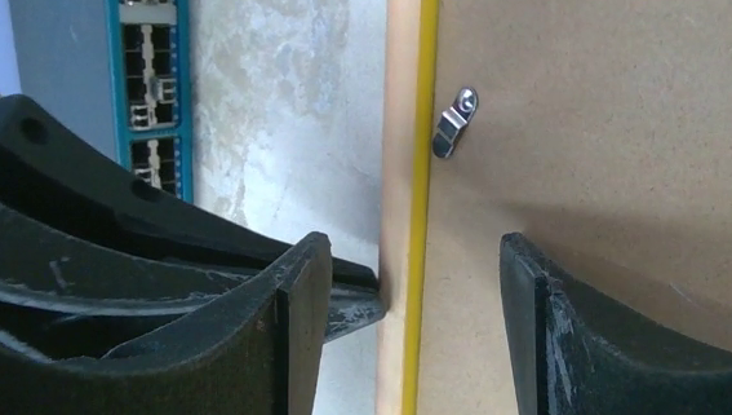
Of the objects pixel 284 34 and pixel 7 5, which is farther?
pixel 7 5

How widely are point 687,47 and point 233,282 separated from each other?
132mm

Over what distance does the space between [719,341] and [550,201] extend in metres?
0.05

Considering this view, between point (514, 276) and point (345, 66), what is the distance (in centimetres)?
12.4

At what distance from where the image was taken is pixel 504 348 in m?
0.17

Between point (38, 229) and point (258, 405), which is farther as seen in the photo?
point (38, 229)

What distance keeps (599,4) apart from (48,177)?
0.14 m

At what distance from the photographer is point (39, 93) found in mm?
485

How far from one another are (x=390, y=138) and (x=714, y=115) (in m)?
0.09

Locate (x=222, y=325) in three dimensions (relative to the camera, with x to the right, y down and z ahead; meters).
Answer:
(-0.021, 0.018, 0.088)

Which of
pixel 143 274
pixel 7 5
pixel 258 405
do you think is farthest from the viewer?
pixel 7 5

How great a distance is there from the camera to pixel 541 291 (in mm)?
100

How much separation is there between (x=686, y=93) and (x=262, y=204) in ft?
0.73

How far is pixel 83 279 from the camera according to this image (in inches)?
5.64

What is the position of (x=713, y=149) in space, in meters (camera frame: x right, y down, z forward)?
(0.072, -0.012, 0.109)

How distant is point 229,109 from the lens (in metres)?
0.31

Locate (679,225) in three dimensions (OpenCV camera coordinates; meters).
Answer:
(0.069, 0.004, 0.117)

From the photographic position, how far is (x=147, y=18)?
0.32m

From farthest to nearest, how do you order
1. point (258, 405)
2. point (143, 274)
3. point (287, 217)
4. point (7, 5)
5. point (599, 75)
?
1. point (7, 5)
2. point (287, 217)
3. point (143, 274)
4. point (599, 75)
5. point (258, 405)

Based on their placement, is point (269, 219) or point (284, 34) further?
point (269, 219)

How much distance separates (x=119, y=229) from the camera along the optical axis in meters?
0.16

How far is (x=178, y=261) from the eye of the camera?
0.547 ft

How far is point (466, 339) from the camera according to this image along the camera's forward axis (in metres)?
0.18
